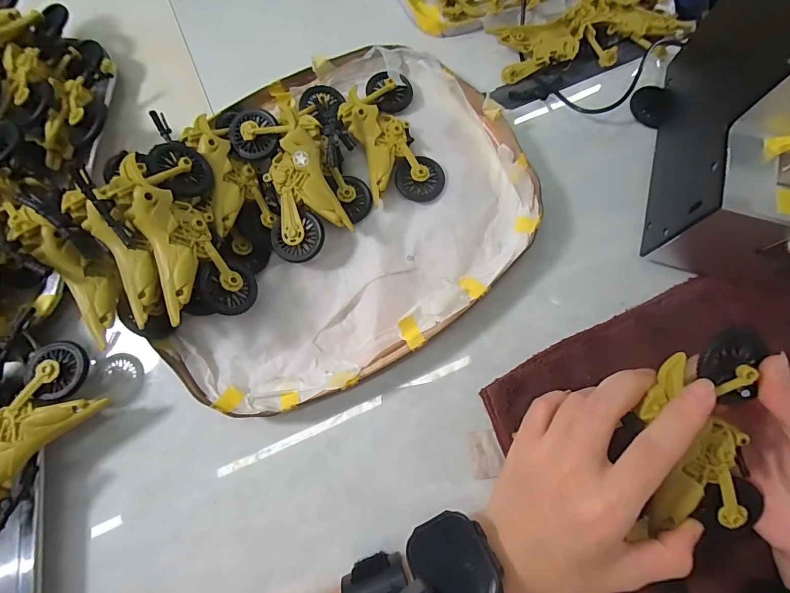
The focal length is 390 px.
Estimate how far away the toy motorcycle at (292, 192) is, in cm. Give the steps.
Edges: (250, 111), (309, 260)
Real span ≈ 12.0 cm
Span in pixels = √((309 − 250)² + (260 − 111)²) = 160 px
Distance = focal length × real span / span in pixels = 390 × 12.0 / 160 = 29.2 cm
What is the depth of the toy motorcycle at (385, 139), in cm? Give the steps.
Edges: (374, 74), (423, 203)
Real span ≈ 10.9 cm
Span in pixels = √((423 − 374)² + (203 − 74)²) = 138 px
Distance = focal length × real span / span in pixels = 390 × 10.9 / 138 = 30.8 cm
